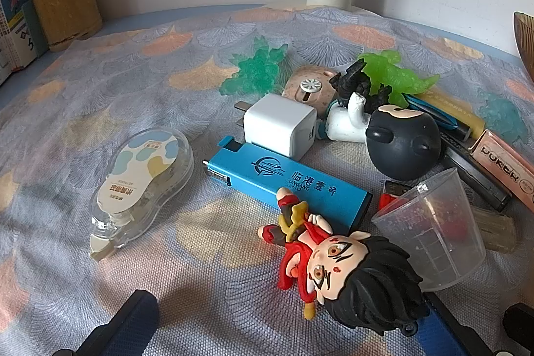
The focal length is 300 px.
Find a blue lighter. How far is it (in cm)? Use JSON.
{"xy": [256, 171], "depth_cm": 13.8}
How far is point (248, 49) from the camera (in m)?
0.22
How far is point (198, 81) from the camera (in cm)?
20.7
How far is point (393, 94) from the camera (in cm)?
15.6
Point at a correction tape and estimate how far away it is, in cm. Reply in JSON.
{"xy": [151, 169], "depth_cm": 13.4}
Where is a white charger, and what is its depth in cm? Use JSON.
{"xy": [281, 125], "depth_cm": 13.7}
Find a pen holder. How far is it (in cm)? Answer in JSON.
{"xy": [64, 19], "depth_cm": 27.8}
